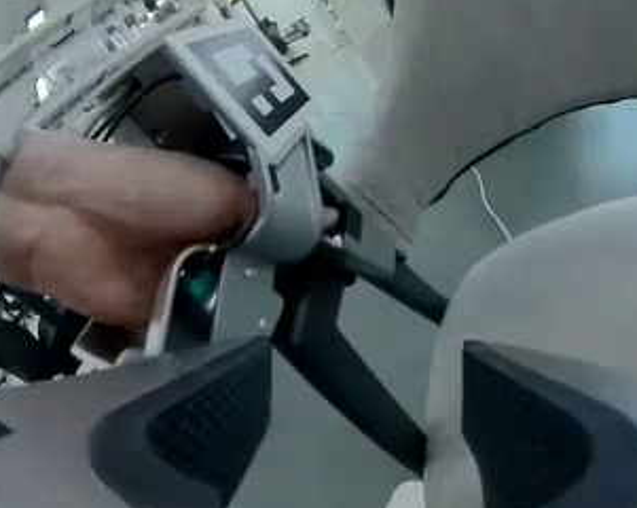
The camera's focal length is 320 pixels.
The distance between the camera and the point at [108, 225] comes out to 10.2cm.
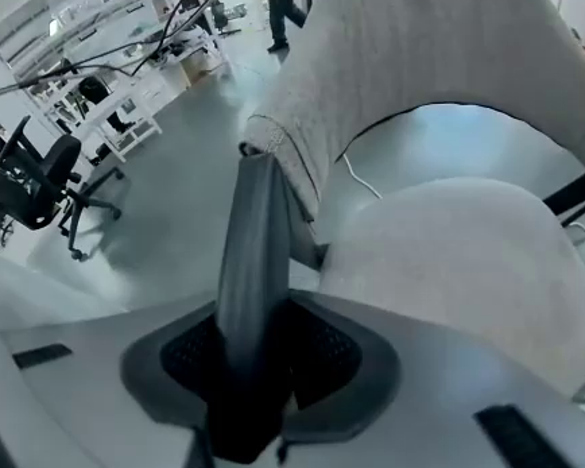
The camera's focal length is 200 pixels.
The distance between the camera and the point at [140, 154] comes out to 126.5cm.
